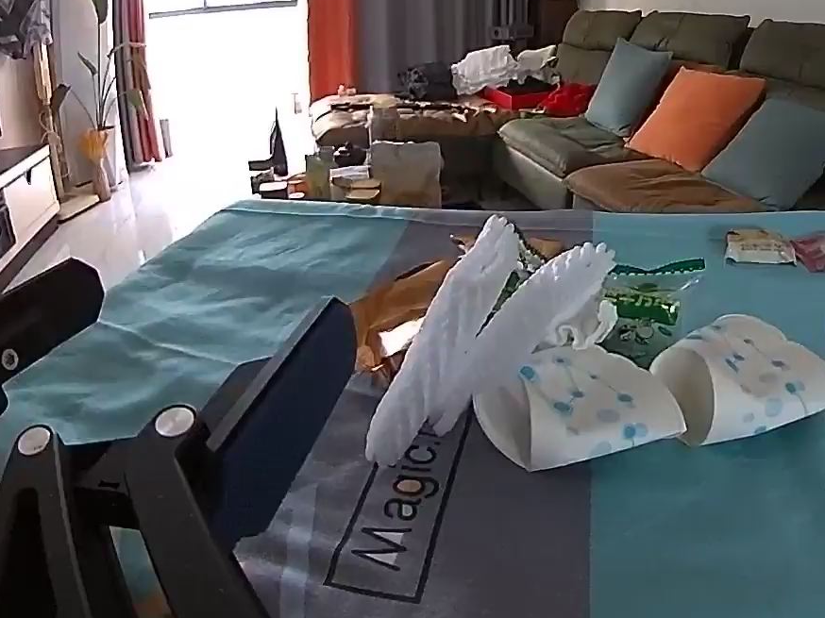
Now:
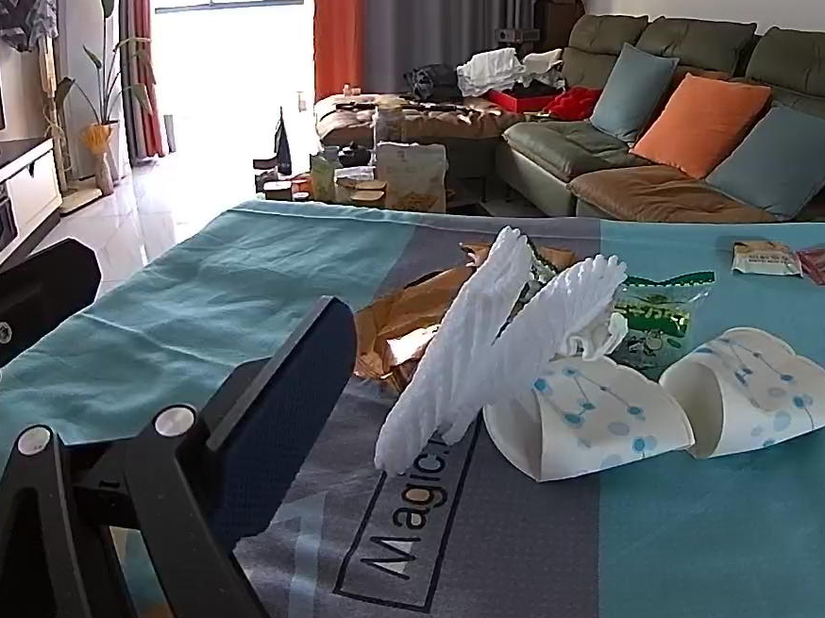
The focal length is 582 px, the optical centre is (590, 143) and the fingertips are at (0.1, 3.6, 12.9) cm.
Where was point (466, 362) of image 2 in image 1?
[452, 351]
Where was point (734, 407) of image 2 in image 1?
[726, 393]
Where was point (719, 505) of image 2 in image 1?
[712, 493]
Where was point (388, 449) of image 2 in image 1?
[378, 440]
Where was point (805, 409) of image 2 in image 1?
[797, 395]
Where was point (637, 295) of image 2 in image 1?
[627, 284]
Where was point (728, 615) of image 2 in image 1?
[723, 607]
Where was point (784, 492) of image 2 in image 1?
[778, 480]
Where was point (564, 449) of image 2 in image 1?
[552, 437]
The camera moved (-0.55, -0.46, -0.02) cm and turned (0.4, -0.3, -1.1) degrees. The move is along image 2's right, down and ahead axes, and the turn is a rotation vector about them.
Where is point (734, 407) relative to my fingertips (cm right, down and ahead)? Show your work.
In image 1: (726, 393)
Lens distortion: too large to triangulate
Depth by eye ~ 23.9 cm
Right of the camera ~ 6.6 cm
Down from the camera ~ 12.0 cm
Offset = (right, down, depth) - fingertips = (6.6, 12.0, 23.9) - (0.1, 3.6, 12.9) = (6.5, 8.4, 11.0) cm
Is that point where the fingertips would close? no
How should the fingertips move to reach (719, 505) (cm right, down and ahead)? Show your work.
In image 1: (712, 493)
Lens distortion: too large to triangulate
Depth by eye ~ 21.9 cm
Right of the camera ~ 5.8 cm
Down from the camera ~ 16.2 cm
Offset = (right, down, depth) - fingertips = (5.8, 16.2, 21.9) - (0.1, 3.6, 12.9) = (5.7, 12.6, 9.0) cm
Is that point where the fingertips would close? no
